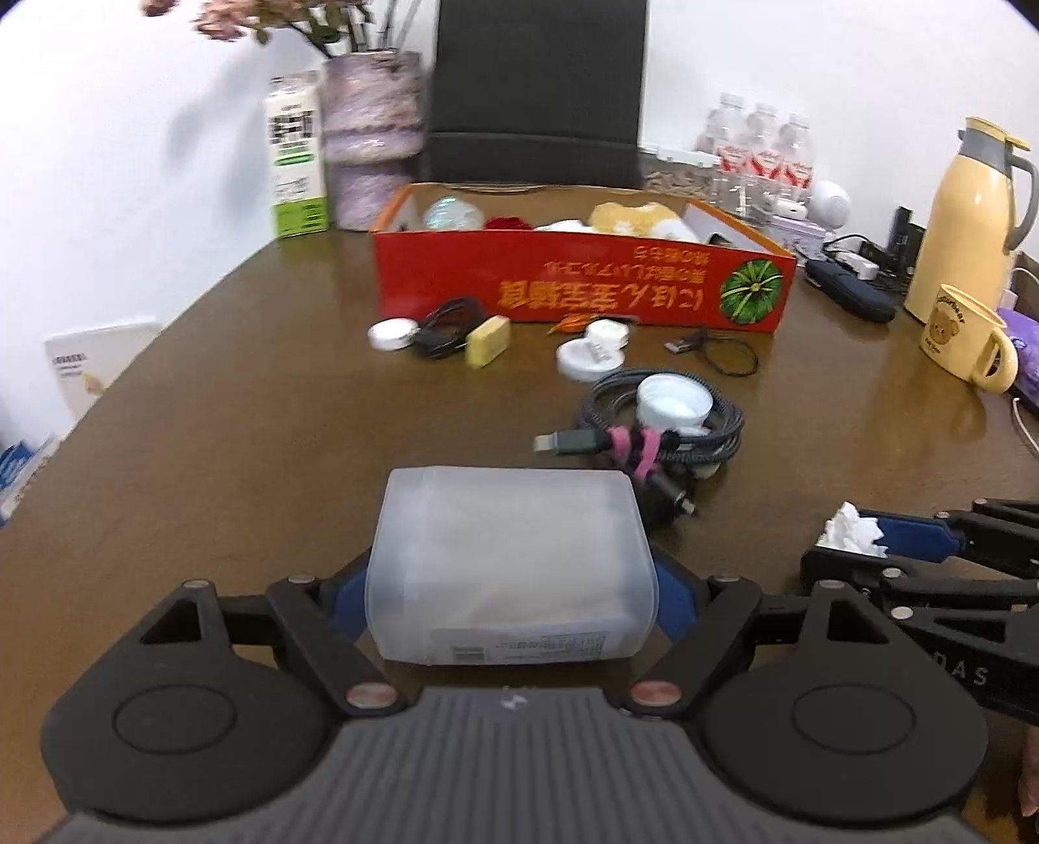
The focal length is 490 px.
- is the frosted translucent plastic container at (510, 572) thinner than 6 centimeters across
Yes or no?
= no
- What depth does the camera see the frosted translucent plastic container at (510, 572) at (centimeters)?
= 12.3
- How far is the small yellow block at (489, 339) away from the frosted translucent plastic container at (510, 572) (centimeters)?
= 18.8
